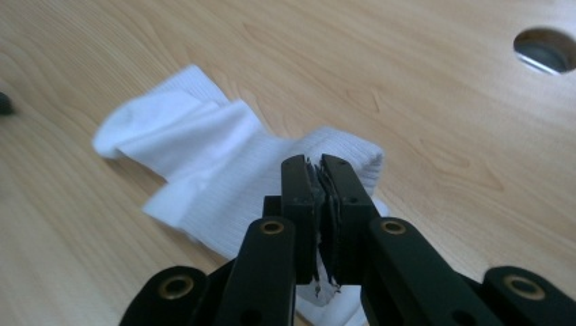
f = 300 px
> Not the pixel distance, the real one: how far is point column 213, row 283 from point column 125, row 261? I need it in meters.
0.175 meters
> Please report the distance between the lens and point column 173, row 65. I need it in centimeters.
27.1 centimeters
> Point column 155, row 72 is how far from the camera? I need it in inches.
10.6 inches
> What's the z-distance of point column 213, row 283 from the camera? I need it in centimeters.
6.3 centimeters
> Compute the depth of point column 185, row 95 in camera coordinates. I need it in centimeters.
24.1 centimeters
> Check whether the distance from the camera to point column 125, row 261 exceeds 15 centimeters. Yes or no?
yes
